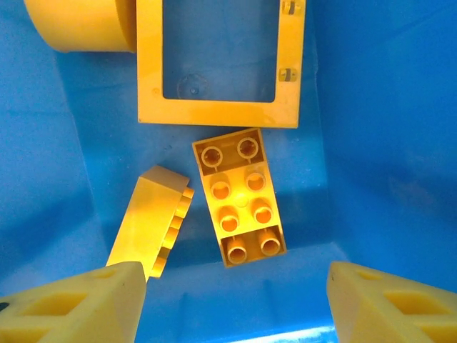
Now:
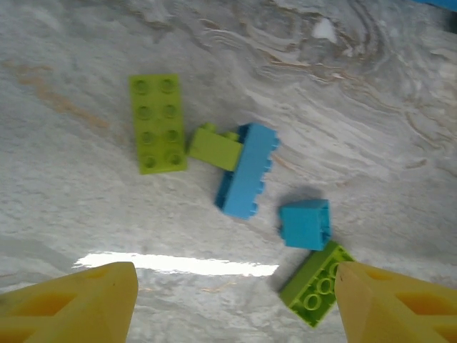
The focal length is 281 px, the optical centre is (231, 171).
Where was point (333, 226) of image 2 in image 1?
out of view
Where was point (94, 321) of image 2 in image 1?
on the gripper
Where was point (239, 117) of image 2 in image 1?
out of view
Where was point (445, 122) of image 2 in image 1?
out of view
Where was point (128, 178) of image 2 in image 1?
out of view
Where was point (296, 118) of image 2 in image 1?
out of view
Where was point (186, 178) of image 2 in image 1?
out of view
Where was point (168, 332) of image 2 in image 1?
out of view
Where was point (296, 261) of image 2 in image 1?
out of view
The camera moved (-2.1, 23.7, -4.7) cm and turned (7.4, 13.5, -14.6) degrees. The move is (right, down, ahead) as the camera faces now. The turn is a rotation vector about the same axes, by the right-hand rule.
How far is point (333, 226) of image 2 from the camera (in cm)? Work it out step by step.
In image 1: out of view, so can't triangulate
Depth ≈ 24.2 cm
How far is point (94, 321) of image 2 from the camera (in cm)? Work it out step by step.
In image 1: it moves with the camera, so can't triangulate
Depth ≈ 6.8 cm
